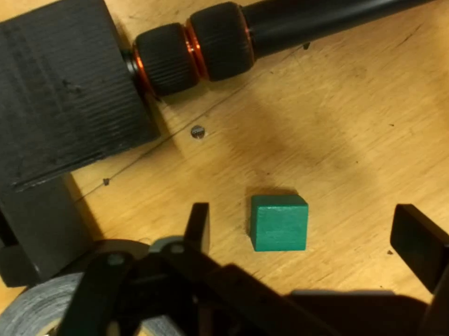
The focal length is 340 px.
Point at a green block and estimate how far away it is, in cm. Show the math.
Location: (280, 224)
Endpoints: (278, 194), (278, 251)
Size in the image = 251 - 194 = 57 px
Actual size: about 3.7 cm
Distance from the camera = focal length * actual size / size in the image = 340 * 3.7 / 57 = 22.1 cm
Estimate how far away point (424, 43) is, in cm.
22.6
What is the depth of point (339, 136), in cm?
23.5
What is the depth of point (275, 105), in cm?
22.7
